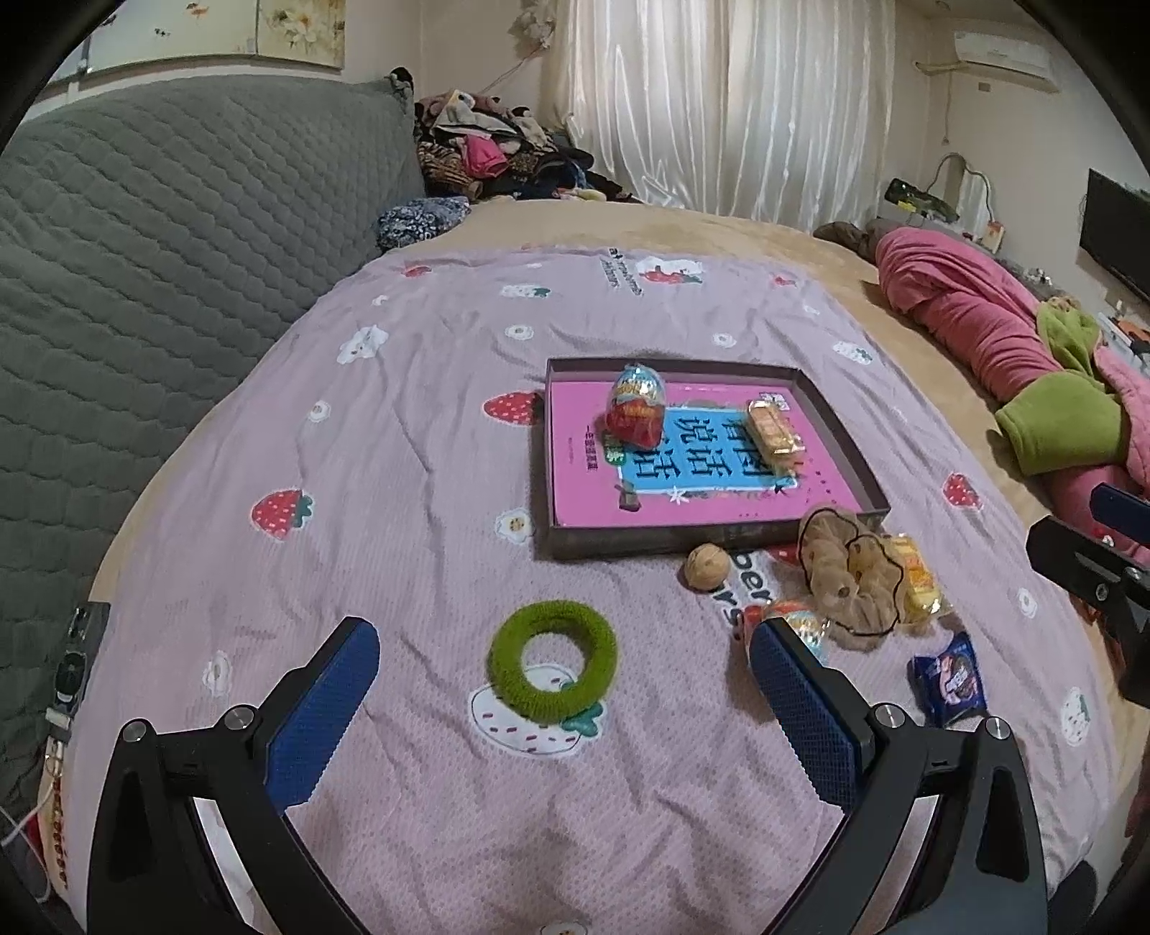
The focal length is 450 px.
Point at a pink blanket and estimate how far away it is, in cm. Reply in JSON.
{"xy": [916, 267], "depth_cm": 64.7}
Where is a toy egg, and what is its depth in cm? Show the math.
Location: (709, 566)
Edges: (696, 590), (716, 546)
Apparent span = √((716 - 696)² + (590 - 546)²) = 48 px
Real span ≈ 3.5 cm
Depth = focal length · real span / apparent span = 450 · 3.5 / 48 = 32.8 cm
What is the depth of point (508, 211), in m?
1.229
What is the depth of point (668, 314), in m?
0.600
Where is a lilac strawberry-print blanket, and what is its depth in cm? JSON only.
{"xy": [369, 478], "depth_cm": 36.8}
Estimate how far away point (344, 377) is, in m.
0.481
